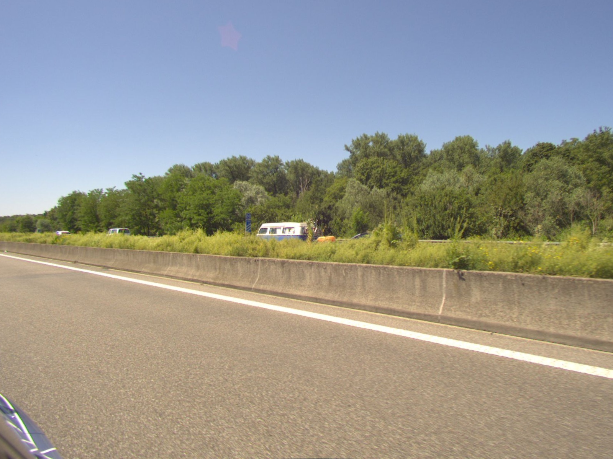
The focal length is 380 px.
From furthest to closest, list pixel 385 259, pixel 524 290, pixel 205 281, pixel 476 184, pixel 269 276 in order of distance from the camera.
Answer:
pixel 476 184, pixel 205 281, pixel 269 276, pixel 385 259, pixel 524 290

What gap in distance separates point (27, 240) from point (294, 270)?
2847 cm

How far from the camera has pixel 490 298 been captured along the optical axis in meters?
5.96

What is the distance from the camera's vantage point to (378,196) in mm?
59197

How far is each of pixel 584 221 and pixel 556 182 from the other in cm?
479

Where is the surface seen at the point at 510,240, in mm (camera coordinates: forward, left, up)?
(8634, -4690, -234)

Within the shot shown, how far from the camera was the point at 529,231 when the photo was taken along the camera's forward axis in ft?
132

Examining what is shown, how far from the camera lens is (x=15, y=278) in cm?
1295

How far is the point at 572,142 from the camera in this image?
62.2 metres

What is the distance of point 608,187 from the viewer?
52.1 meters

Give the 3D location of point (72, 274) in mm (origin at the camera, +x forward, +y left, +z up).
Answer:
(13926, 8304, -1575)

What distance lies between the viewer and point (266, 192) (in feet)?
237

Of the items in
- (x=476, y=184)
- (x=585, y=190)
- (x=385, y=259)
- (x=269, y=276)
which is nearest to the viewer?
(x=385, y=259)

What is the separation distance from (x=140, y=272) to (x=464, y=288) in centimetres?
1199

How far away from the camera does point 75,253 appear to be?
2069 centimetres

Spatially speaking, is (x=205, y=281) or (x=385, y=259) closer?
(x=385, y=259)

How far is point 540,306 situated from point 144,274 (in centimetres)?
1299

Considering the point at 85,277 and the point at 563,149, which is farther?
the point at 563,149

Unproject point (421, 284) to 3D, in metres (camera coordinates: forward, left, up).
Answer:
(6.79, -2.06, -0.96)

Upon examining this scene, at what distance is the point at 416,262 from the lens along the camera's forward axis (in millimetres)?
7213

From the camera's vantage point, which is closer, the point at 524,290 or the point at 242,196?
the point at 524,290

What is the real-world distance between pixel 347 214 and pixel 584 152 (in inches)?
1480

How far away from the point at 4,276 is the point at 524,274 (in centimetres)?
1584
